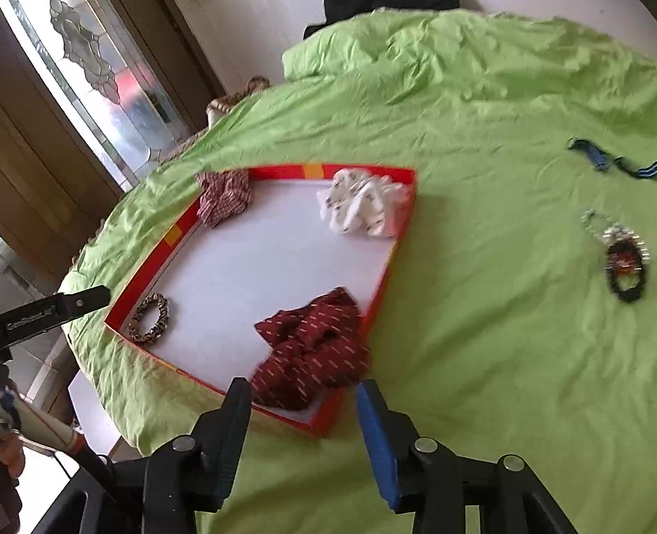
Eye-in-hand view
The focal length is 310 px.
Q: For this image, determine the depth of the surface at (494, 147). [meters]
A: ~0.334 m.
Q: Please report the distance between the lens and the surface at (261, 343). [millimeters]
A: ~224 mm.
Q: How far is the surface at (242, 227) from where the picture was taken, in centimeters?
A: ~33.7 cm.
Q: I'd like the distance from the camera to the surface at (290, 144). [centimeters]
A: ~45.8 cm.
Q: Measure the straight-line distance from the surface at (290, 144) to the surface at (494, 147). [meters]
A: ~0.302 m.
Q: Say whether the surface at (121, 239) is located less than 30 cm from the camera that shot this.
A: No.
